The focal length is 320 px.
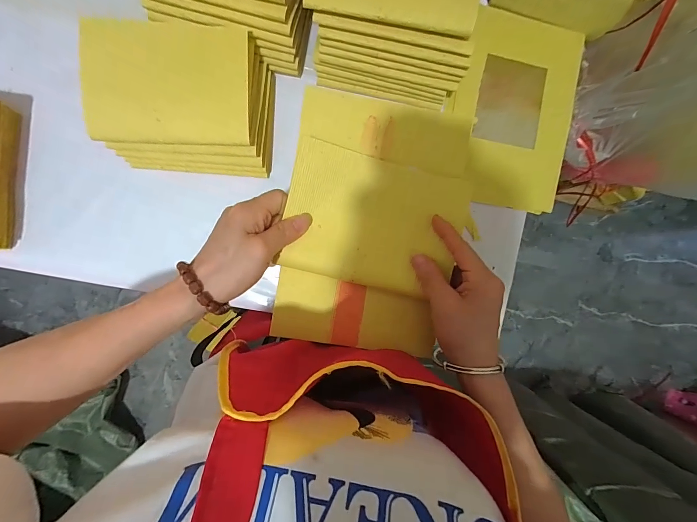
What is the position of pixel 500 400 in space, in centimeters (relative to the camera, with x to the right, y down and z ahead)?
(12.6, 11.5, 26.8)

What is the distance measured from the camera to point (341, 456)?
166 mm

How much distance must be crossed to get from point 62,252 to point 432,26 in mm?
493

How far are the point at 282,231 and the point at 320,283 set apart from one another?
6.6cm

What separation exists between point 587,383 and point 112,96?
1.870 m

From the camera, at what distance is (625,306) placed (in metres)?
1.481

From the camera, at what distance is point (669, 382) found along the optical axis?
4.866 ft

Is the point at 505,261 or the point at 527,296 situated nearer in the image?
the point at 505,261

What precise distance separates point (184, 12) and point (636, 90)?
592 mm

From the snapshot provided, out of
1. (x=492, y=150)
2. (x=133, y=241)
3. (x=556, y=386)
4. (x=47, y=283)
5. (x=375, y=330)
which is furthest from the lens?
(x=556, y=386)

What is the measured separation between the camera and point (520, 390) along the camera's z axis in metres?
1.206

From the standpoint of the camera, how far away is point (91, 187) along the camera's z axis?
1.381 feet

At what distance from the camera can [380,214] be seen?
0.949ft

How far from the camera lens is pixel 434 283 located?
27.5 centimetres

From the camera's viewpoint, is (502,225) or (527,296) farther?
(527,296)

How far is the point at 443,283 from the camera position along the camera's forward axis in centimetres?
27.1

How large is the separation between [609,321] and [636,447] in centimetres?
53.3

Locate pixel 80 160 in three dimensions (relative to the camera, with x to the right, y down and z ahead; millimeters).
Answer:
(-336, -127, 407)

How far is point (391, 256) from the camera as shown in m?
0.292

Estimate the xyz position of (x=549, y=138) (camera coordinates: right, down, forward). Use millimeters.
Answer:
(264, -162, 427)

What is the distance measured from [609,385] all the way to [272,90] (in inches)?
72.36

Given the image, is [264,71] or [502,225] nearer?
[264,71]

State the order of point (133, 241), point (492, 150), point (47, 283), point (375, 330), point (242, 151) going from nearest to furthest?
1. point (375, 330)
2. point (242, 151)
3. point (492, 150)
4. point (133, 241)
5. point (47, 283)
